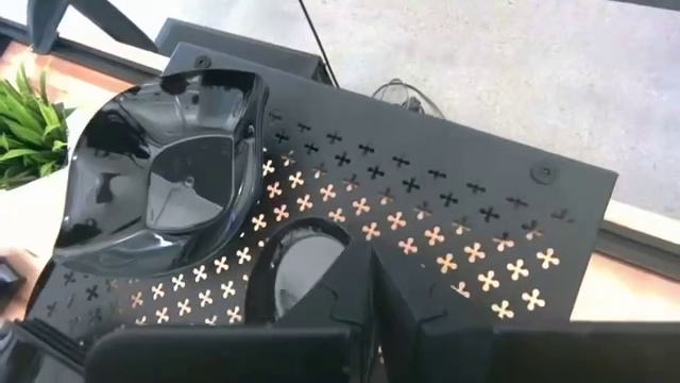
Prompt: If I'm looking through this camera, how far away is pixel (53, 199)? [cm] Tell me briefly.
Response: Roughly 36.0 centimetres from the viewpoint.

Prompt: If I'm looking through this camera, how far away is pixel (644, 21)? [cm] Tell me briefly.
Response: Roughly 105.8 centimetres from the viewpoint.

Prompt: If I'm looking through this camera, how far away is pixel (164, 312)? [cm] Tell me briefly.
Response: Roughly 15.6 centimetres from the viewpoint.

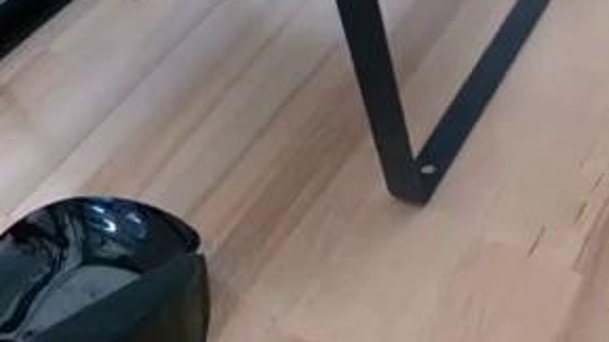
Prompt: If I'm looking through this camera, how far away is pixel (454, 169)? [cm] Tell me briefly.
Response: Roughly 28.9 centimetres from the viewpoint.

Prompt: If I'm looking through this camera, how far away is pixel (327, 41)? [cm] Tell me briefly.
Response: Roughly 37.4 centimetres from the viewpoint.

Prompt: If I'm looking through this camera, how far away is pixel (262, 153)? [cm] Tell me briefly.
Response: Roughly 32.8 centimetres from the viewpoint.

